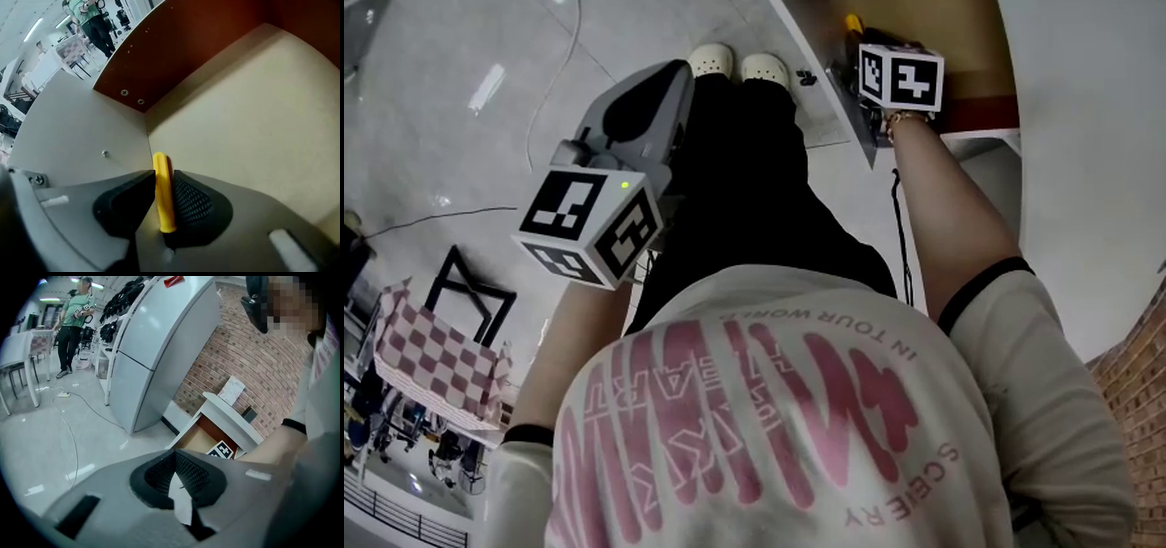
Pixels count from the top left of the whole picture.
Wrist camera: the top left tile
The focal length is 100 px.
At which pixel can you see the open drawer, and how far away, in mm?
(254, 101), 86 mm

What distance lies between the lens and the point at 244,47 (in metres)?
0.09

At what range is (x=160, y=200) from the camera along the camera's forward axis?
0.355 feet

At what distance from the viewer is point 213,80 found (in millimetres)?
114

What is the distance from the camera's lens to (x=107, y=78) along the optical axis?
0.11 meters

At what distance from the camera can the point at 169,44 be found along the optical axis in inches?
3.67

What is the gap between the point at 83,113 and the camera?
0.09m

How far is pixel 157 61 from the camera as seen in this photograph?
0.11 m

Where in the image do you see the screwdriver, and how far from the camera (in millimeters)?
[163,192], 109 millimeters

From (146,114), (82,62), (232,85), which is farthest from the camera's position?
(82,62)

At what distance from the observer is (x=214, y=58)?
0.12 meters

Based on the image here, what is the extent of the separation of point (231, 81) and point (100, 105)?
0.553ft

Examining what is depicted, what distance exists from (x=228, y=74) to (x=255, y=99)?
0.148ft

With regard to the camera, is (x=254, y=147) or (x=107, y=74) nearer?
(x=254, y=147)

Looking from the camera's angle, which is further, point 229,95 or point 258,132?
point 229,95

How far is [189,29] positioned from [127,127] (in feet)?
0.49

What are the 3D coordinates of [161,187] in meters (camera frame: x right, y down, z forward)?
(-0.009, 0.059, 0.110)

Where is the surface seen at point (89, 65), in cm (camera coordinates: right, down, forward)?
(-227.0, -192.0, 193.8)

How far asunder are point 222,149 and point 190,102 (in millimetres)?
69
